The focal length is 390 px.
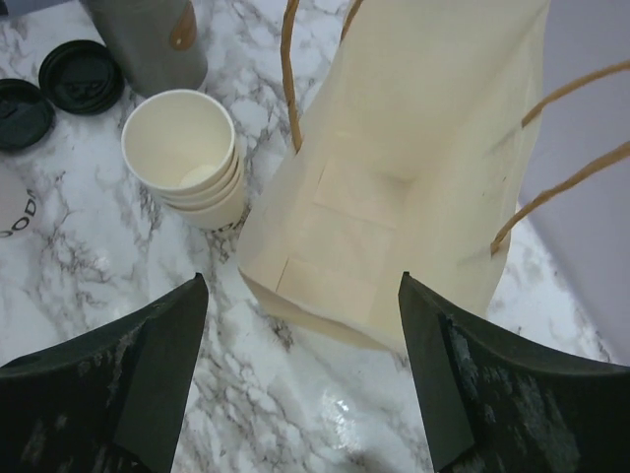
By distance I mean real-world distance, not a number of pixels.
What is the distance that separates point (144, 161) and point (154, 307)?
255mm

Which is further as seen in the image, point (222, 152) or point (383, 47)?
point (222, 152)

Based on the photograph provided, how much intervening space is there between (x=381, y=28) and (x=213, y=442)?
0.405 m

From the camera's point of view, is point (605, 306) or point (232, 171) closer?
point (232, 171)

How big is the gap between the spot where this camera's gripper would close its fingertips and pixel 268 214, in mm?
63

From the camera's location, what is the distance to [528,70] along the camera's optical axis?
226 mm

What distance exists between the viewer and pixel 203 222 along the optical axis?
38.3cm

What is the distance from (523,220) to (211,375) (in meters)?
0.412

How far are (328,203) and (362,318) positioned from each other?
0.142 metres

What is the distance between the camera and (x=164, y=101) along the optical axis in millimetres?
319

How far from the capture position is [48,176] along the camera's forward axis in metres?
0.456

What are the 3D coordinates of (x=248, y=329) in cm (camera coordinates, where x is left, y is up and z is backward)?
(7.5, -9.9, -42.2)

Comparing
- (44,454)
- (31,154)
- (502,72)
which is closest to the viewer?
(44,454)

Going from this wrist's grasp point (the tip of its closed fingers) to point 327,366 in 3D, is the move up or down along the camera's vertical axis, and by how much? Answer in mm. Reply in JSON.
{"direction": "down", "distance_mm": 118}

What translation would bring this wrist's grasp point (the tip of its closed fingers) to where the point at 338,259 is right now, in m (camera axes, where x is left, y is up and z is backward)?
(-0.030, -0.005, -0.301)

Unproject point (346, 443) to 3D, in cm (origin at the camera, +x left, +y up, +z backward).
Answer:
(-2.9, -21.2, -39.7)

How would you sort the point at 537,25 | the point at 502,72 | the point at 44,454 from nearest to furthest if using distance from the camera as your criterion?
the point at 44,454 < the point at 537,25 < the point at 502,72

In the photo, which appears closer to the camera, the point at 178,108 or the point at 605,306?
the point at 178,108

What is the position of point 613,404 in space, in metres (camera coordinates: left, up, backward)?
(-0.037, -0.021, -0.047)

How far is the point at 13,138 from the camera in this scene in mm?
458

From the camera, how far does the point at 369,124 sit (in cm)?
38.5

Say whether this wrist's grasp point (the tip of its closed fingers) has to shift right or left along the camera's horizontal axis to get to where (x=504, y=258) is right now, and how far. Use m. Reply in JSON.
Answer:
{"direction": "right", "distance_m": 0.099}

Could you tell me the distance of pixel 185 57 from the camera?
1.470ft

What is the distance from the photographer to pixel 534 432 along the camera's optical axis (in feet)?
0.199

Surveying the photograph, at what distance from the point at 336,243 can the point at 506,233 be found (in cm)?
27.6

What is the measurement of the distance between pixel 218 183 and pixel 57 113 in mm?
314

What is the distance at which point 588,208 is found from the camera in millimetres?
400
